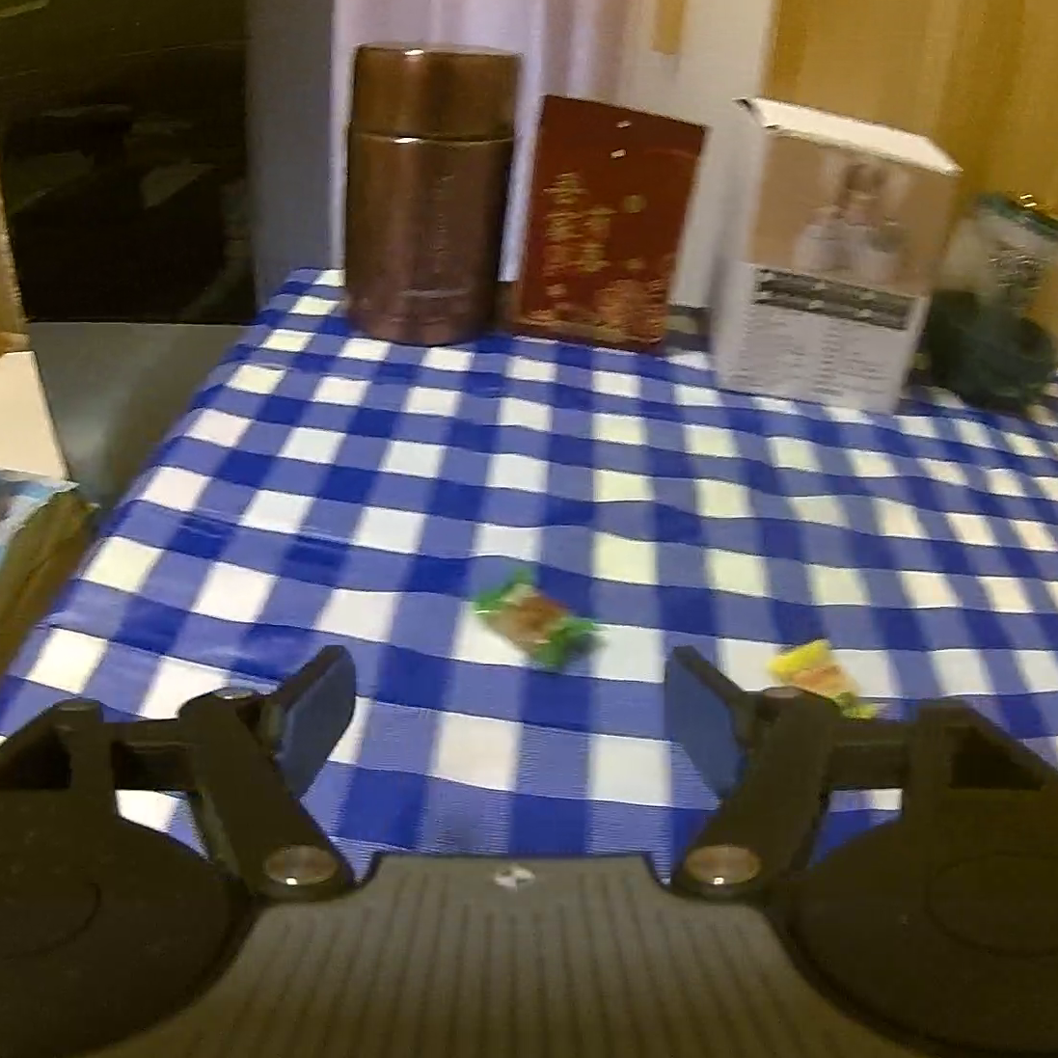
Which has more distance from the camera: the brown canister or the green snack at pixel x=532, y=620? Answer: The brown canister, it's more distant.
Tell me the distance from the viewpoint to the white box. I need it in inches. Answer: Its depth is about 15.9 inches.
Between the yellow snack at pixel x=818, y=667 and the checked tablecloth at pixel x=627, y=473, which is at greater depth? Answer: The checked tablecloth, I'd say.
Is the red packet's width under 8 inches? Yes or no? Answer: Yes
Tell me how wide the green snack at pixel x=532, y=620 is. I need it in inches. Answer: It measures about 1.0 inches.
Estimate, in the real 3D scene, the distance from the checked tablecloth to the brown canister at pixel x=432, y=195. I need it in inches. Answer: Around 8.2 inches.
